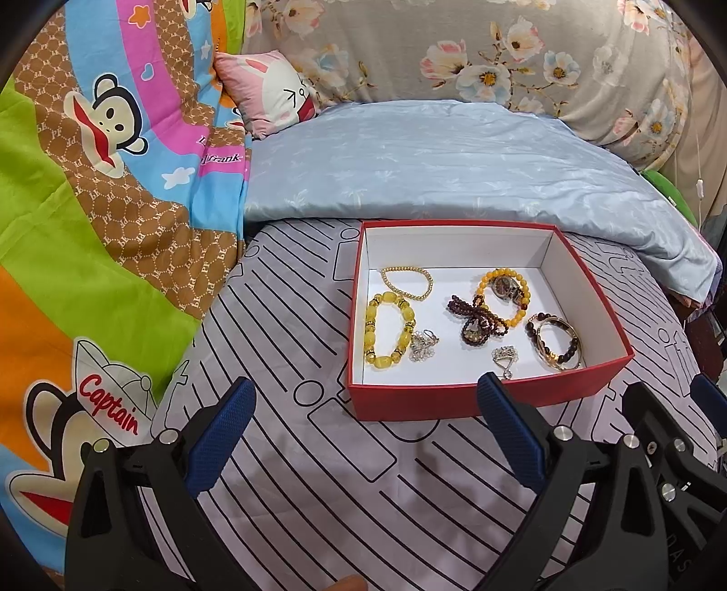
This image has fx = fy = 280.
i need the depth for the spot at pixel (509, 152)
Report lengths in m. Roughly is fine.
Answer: Approx. 0.53 m.
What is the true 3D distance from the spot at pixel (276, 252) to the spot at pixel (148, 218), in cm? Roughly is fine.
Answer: Approx. 21 cm.
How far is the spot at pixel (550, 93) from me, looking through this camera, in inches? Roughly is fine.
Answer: Approx. 28 in.
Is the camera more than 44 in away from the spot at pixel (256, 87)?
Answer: No.
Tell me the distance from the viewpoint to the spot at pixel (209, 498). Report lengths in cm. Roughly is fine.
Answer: Approx. 16 cm.
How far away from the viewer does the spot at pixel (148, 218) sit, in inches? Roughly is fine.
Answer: Approx. 12 in.
